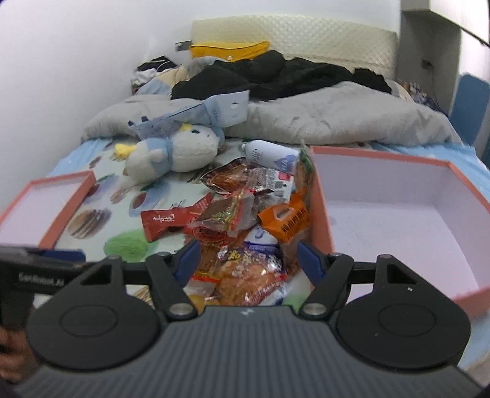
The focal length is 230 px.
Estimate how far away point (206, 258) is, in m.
0.329
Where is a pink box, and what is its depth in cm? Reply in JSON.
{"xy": [414, 209], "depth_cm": 39.8}
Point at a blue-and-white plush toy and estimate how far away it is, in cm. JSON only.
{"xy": [187, 149], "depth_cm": 47.7}
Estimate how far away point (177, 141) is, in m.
0.481
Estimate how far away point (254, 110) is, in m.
0.609
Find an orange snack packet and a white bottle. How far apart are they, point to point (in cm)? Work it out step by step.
Orange snack packet: at (283, 220), depth ≈ 30.0 cm
White bottle: at (266, 154), depth ≈ 51.1 cm
Difference across the image ≈ 12.3 cm
Depth difference = 51.1 - 30.0 = 21.1 cm
Distance = sqrt(difference across the image^2 + depth difference^2) = sqrt(12.3^2 + 21.1^2) = 24.4 cm
